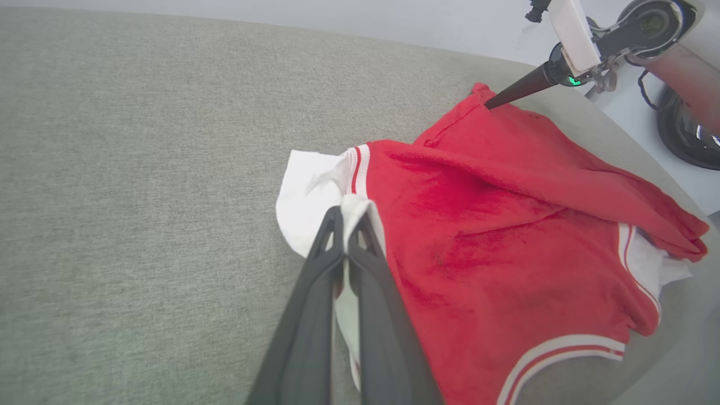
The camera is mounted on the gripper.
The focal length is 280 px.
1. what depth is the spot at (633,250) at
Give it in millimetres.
From where the picture was taken, the spot at (633,250) is about 257 millimetres away.
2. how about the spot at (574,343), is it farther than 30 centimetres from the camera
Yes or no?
no
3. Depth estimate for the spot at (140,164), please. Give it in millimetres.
Along the camera's viewing axis, the spot at (140,164) is 179 millimetres out.
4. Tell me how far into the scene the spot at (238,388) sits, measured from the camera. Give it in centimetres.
Looking through the camera, the spot at (238,388) is about 13.2 centimetres away.
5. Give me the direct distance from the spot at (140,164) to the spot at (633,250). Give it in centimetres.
As the crow flies, the spot at (140,164) to the spot at (633,250) is 42.7 centimetres.
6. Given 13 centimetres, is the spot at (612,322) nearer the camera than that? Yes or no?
no
